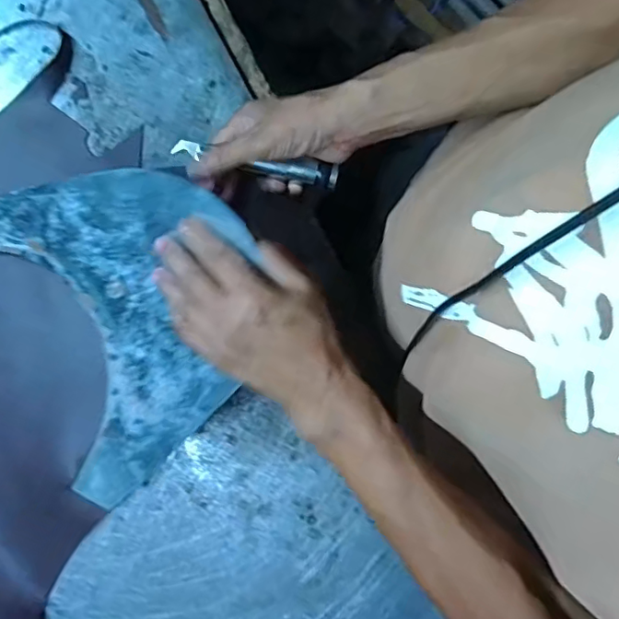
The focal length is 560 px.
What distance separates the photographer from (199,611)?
1.658 feet

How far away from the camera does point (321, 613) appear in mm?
513

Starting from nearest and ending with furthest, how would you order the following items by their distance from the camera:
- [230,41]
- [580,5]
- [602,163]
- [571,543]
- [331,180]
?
[602,163]
[571,543]
[580,5]
[331,180]
[230,41]

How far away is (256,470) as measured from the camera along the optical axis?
0.514m

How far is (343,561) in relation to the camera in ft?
1.688

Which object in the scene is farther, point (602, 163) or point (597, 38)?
point (597, 38)

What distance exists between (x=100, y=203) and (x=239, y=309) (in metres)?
0.159

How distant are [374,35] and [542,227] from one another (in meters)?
1.378

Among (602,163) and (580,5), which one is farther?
(580,5)

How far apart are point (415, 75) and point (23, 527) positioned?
0.498 metres

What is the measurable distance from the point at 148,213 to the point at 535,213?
0.863 ft

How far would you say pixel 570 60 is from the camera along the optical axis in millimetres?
384

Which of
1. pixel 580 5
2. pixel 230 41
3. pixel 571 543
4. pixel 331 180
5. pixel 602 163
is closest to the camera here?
pixel 602 163

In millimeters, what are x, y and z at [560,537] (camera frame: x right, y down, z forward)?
(123, 113, 310)

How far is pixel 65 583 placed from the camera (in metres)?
0.496

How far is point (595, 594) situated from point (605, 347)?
118 mm

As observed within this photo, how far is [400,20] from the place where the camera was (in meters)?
1.483

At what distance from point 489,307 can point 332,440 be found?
13.2 centimetres

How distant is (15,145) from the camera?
510 millimetres

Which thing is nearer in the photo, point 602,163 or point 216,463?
point 602,163

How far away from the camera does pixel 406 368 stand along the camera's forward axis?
1.395 ft

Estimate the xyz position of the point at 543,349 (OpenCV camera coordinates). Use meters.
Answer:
(0.110, 0.018, 0.289)

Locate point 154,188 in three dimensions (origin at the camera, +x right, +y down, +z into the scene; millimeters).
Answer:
(-115, -89, 393)
